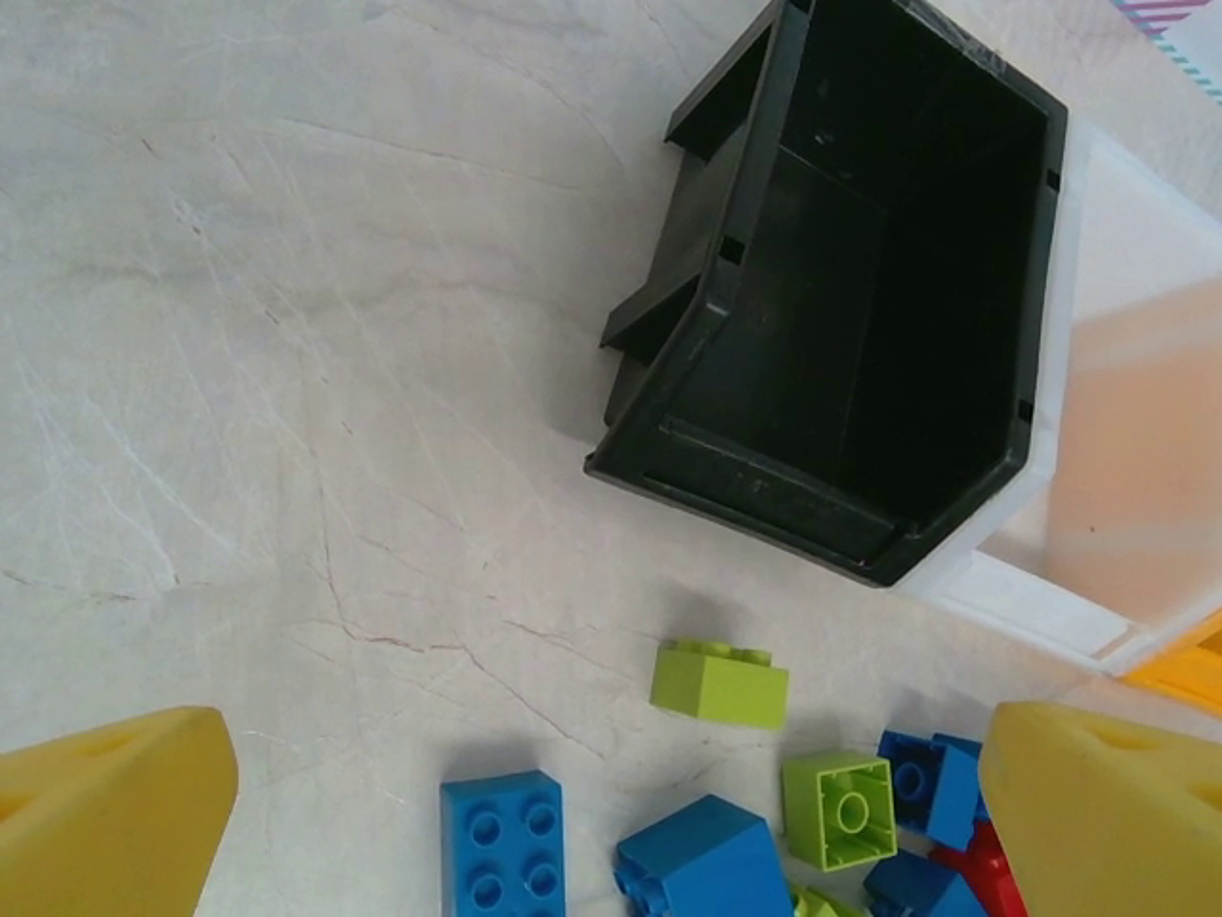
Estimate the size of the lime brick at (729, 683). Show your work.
True size ≈ 4.4 cm
Opposite edges: (653, 673), (787, 692)
Size in the image = sqrt((787 - 653)^2 + (692 - 673)^2) = 135 px
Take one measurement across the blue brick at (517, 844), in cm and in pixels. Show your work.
True size ≈ 3.3 cm
Opposite edges: (444, 846), (562, 843)
Size in the image = sqrt((562 - 444)^2 + (846 - 843)^2) = 118 px
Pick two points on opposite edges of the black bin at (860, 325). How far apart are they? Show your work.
True size ≈ 14.2 cm
Opposite edges: (665, 220), (1066, 347)
Size in the image = sqrt((1066 - 665)^2 + (347 - 220)^2) = 421 px
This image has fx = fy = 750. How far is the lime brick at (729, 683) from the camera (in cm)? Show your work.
Distance = focal length * true size / size in the image = 750 * 4.4 / 135 = 24.4 cm
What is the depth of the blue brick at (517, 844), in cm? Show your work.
Distance = focal length * true size / size in the image = 750 * 3.3 / 118 = 21.0 cm
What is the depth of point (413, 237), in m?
0.244
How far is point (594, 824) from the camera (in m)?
0.238
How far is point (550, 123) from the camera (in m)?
0.272
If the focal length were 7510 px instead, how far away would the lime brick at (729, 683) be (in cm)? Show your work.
Distance = focal length * true size / size in the image = 7510 * 4.4 / 135 = 244.8 cm
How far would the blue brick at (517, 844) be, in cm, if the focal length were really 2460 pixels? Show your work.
Distance = focal length * true size / size in the image = 2460 * 3.3 / 118 = 68.8 cm
